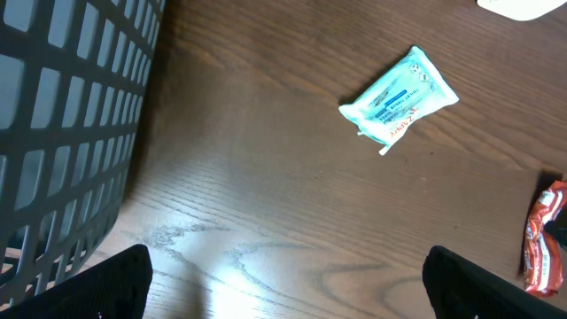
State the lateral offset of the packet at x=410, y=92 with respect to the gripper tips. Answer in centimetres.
Centering the tool tip on the packet at x=410, y=92 calls for a sideways translation of 14.9 cm right.
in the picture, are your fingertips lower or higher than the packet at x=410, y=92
In the picture, the fingertips appear lower than the packet at x=410, y=92.
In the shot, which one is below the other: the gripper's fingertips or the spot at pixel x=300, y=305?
The spot at pixel x=300, y=305 appears below the gripper's fingertips in the shot.
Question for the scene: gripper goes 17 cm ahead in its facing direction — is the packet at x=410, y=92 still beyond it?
Yes.
